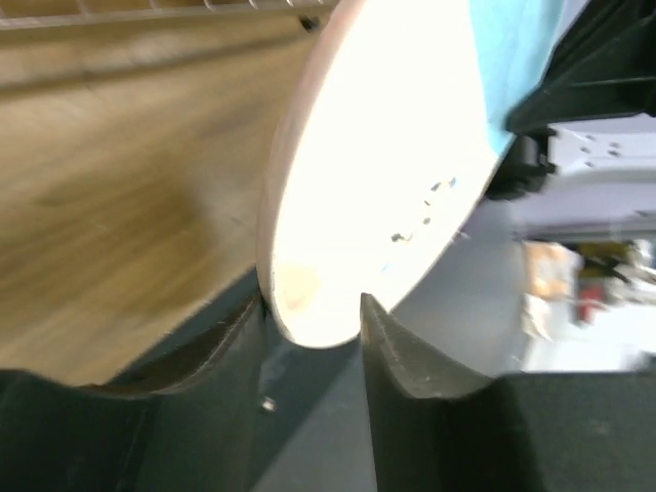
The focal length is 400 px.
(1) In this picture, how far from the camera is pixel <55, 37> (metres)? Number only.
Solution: 0.22
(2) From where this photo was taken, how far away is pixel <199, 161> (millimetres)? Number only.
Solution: 293
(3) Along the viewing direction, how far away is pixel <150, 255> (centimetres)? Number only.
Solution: 27
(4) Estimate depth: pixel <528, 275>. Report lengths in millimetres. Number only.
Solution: 954
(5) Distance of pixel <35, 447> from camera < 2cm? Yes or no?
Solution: No.
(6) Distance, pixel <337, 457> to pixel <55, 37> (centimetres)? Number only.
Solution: 42
